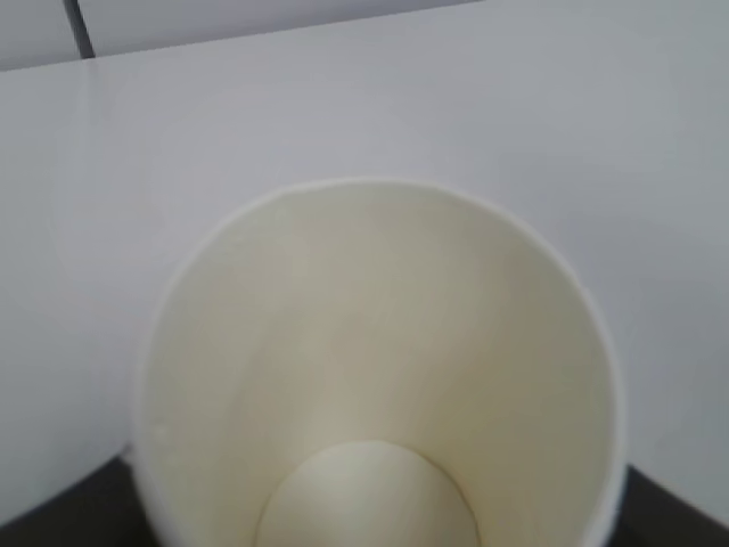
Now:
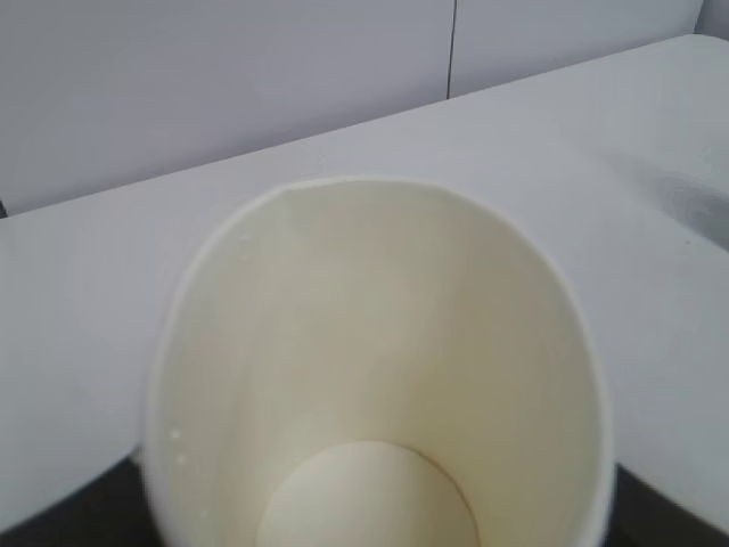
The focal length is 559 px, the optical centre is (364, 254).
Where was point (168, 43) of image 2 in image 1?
out of view
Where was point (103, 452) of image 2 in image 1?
[179, 273]
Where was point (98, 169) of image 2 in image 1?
[191, 18]
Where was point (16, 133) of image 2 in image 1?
out of view
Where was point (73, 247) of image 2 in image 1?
[160, 88]
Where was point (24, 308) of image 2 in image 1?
[105, 135]
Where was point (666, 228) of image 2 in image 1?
out of view
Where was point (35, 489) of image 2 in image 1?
[102, 299]
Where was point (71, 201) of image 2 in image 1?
[160, 48]
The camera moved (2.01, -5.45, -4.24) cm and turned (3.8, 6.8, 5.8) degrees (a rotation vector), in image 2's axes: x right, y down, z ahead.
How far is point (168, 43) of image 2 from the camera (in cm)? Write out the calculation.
Match in image 1: out of view, so can't triangulate
Depth ≈ 38.0 cm
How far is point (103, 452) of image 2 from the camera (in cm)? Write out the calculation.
Match in image 1: (179, 273)
Lens distortion: small
Without the rotation = (179, 273) rotated by (-3.8, -6.8, -5.8) degrees = (106, 335)
Parallax in y = 335 - 452 = -117 px
Pixels from centre = 335 - 254 = 81 px
Depth = (focal length * move down - pixels from centre * move ahead) / parallax = (559 * (-5.45) - 81 * (-4.24)) / (-117) = (-3046.55 - (-343.44)) / (-117) = -2703.11 / (-117) = 23.1 cm
